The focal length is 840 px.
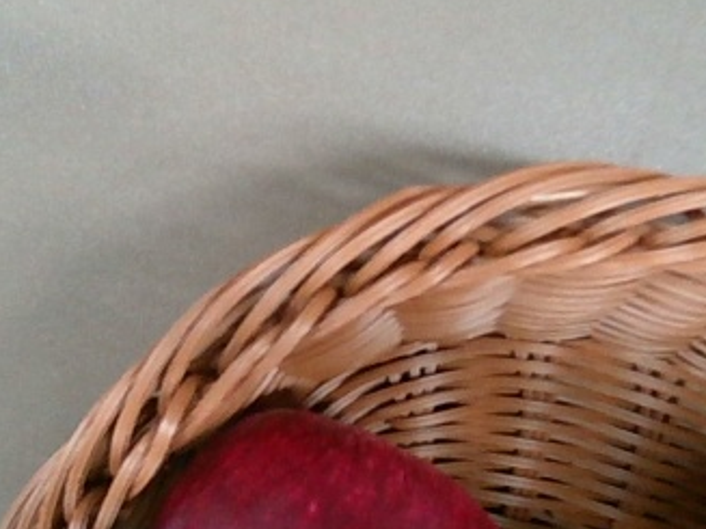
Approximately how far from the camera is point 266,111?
0.203 metres

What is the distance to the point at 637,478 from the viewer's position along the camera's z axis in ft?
0.685

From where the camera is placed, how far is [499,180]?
0.461ft

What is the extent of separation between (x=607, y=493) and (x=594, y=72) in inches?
4.14

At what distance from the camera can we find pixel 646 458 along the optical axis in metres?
0.208

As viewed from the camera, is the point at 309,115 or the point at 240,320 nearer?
the point at 240,320

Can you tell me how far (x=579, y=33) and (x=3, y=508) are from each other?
7.32 inches

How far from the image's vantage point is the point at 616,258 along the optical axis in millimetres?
146

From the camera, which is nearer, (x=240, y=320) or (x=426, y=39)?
(x=240, y=320)

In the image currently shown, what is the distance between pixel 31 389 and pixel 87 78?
0.250 feet

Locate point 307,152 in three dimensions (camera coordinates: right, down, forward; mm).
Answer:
(-11, -27, 205)

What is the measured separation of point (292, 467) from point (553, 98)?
122 mm

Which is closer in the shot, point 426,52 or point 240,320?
point 240,320

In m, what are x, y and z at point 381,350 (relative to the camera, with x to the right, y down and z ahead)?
(0.006, 0.019, 0.183)

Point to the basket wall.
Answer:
[555,288]

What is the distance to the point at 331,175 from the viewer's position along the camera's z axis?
206 millimetres

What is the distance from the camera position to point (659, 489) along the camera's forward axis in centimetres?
21.0

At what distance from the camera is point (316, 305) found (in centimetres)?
13.7
